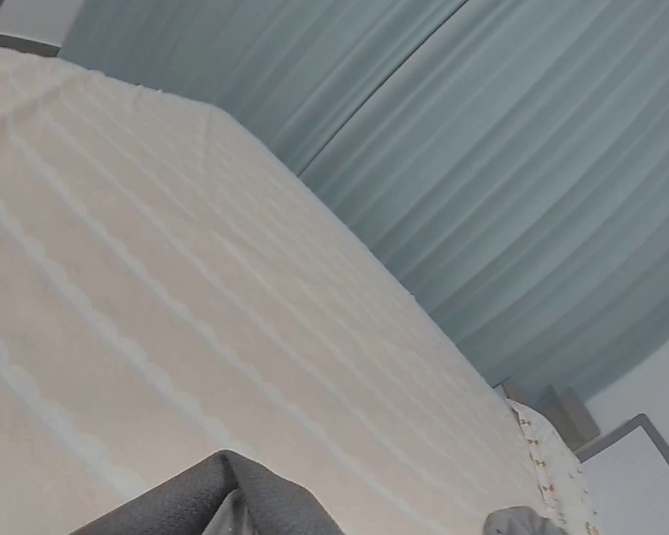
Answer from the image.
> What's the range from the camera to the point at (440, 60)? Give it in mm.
1216 millimetres.
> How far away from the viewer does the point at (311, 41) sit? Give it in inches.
49.7 inches.
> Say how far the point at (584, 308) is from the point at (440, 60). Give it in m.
1.177 metres.
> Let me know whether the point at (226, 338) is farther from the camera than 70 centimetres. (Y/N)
N.
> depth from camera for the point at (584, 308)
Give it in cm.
137.7 centimetres.
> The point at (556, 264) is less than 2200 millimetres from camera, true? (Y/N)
Y.
